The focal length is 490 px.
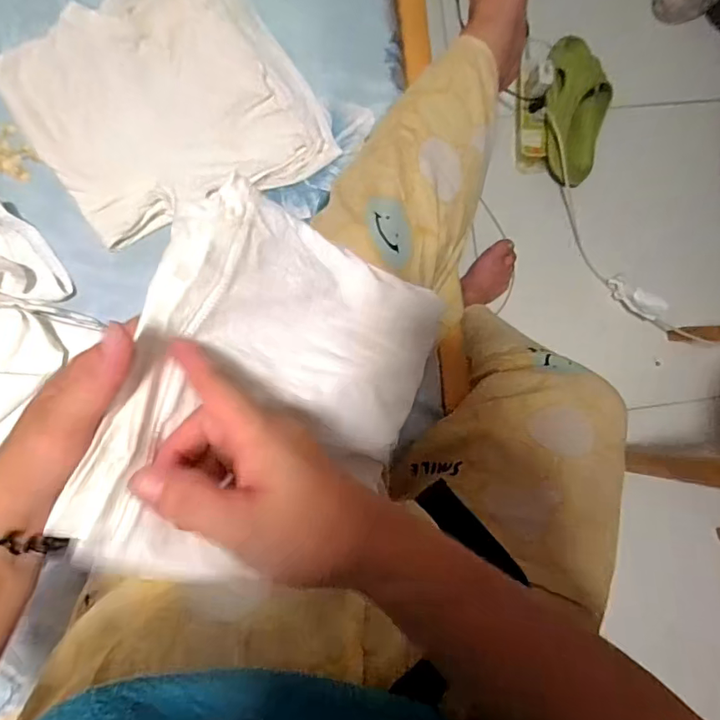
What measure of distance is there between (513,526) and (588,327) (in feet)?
2.09

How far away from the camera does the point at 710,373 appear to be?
0.90 meters

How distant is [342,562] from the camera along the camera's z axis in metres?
0.22

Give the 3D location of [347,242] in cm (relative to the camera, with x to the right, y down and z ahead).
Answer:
(-1.0, -9.3, 39.4)

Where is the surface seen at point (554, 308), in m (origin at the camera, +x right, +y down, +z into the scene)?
(0.382, -0.101, 0.974)

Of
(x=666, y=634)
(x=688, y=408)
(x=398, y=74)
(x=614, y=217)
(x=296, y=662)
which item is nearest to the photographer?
(x=296, y=662)

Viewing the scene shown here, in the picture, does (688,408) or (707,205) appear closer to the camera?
(688,408)

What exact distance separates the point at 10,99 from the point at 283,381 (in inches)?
18.47

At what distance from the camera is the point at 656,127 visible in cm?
115.7

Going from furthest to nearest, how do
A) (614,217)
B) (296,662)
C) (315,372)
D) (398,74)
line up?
(614,217), (398,74), (315,372), (296,662)

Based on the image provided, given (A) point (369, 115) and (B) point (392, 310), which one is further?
(A) point (369, 115)

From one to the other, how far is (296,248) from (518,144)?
2.533 ft

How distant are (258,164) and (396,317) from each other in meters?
0.27

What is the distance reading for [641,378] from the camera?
94.2 cm

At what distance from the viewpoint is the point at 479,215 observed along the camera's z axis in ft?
3.04

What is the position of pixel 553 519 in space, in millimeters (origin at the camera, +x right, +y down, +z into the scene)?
(163, 134, 416)

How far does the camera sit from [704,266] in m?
1.09

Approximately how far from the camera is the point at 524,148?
36.21 inches

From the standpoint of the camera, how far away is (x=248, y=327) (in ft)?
0.98

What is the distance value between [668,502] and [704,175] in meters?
0.71

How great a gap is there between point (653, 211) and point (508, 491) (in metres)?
1.09

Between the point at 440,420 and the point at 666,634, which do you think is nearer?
the point at 440,420

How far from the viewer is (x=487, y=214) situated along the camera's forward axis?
92.7 centimetres
